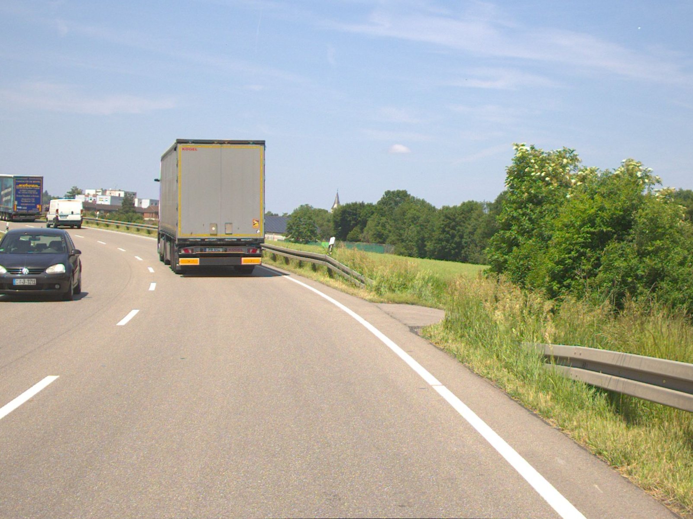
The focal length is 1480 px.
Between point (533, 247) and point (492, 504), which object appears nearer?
point (492, 504)

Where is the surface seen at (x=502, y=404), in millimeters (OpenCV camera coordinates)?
(1356, 1256, 12892)

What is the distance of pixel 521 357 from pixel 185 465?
5.96 meters

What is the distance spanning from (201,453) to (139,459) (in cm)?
53

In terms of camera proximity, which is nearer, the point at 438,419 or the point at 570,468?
the point at 570,468

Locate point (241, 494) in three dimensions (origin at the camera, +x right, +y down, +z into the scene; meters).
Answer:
(-0.61, 1.36, 8.67)

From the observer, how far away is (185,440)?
1073 cm

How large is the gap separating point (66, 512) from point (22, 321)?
16.0 metres

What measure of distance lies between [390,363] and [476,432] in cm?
559

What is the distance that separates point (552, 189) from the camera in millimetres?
35013

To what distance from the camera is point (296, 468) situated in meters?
9.53

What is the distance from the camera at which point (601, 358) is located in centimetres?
1243

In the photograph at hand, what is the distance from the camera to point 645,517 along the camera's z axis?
7867 millimetres

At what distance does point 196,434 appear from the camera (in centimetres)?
1113

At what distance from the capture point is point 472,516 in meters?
7.92

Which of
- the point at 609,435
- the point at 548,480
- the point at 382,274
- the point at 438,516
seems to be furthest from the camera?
the point at 382,274

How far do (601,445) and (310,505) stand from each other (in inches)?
111

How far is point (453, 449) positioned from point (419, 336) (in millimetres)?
10312

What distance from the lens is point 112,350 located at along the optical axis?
18.4 meters

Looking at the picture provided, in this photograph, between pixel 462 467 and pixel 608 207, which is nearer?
pixel 462 467

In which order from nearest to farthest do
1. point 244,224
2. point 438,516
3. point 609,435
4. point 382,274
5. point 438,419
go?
point 438,516 → point 609,435 → point 438,419 → point 382,274 → point 244,224

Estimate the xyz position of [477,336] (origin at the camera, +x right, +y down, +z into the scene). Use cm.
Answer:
(169, 99, 1906)

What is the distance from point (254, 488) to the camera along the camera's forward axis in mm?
8936
